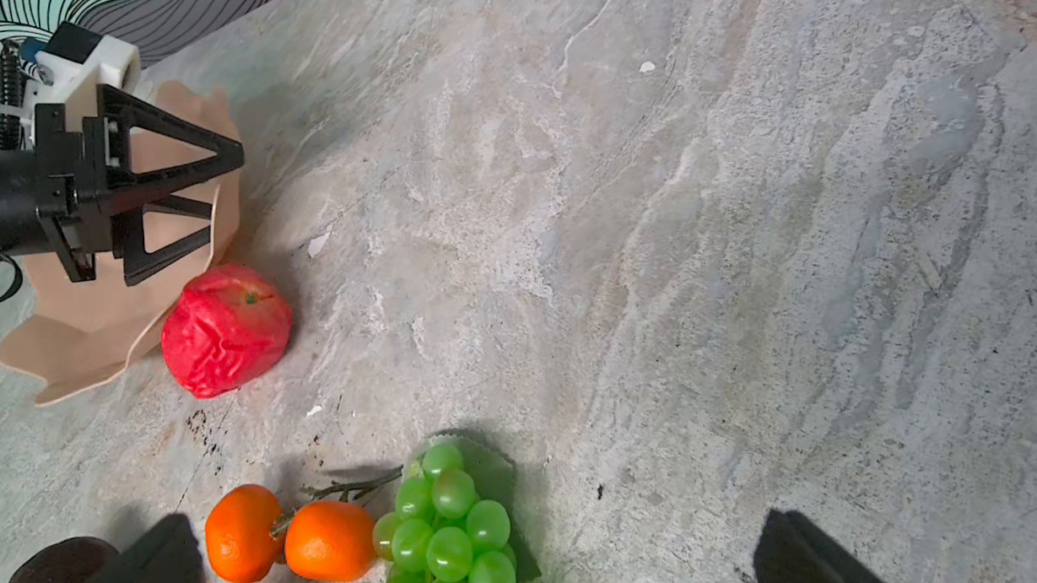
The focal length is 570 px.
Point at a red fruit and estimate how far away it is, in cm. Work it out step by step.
Location: (225, 334)
Endpoints: (184, 287), (260, 374)
Apparent size = √((260 - 184)² + (374 - 287)²) = 116 px
Real size ≈ 6.6 cm
Depth = focal length × real size / apparent size = 570 × 6.6 / 116 = 32.4 cm
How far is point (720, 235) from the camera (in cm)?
26.4
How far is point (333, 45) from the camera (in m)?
0.512
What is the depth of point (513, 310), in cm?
30.2
